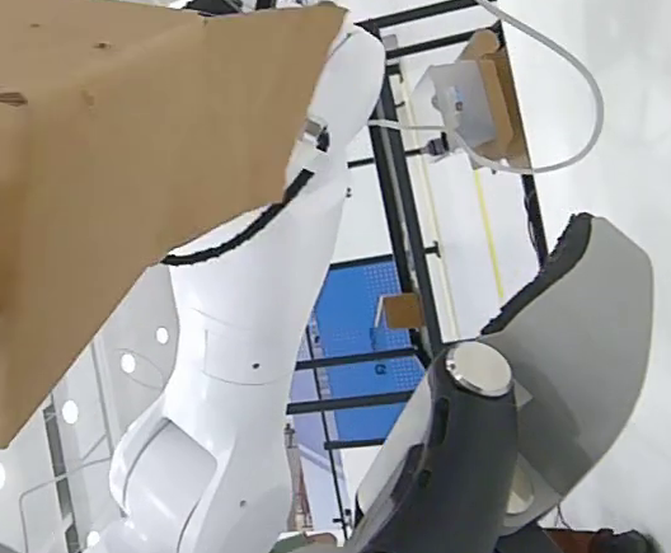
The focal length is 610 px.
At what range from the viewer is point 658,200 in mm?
357

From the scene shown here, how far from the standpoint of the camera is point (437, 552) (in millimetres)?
74

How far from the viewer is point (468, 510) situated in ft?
0.260

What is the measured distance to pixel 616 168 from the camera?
39.4 centimetres

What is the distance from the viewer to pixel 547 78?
1.504ft

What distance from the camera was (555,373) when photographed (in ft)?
0.337

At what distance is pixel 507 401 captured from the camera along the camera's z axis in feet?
0.304

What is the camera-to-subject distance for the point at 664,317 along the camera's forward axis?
386mm

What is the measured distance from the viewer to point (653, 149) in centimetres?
34.7
